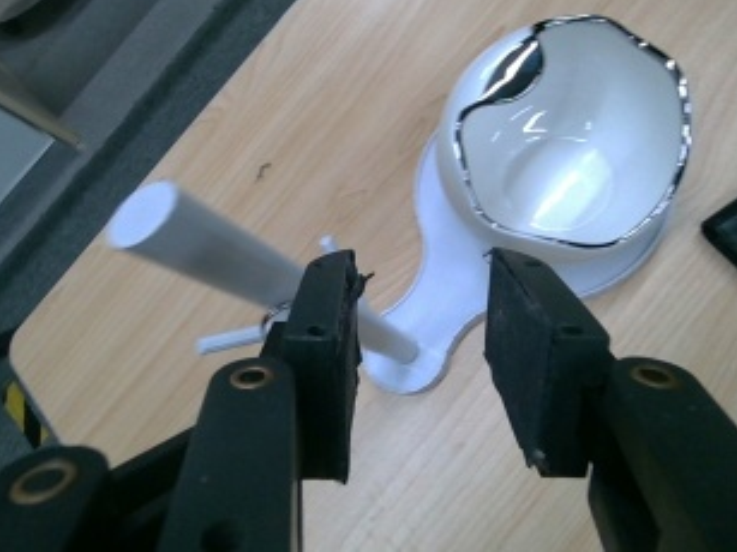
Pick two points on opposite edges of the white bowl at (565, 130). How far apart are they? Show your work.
True size ~ 12.3 cm
Edges: (460, 82), (670, 198)
Size in pixels = sqrt((670 - 460)**2 + (198 - 82)**2) = 240 px
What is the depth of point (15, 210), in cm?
134.2
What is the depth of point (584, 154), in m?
0.34
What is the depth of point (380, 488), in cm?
33.8
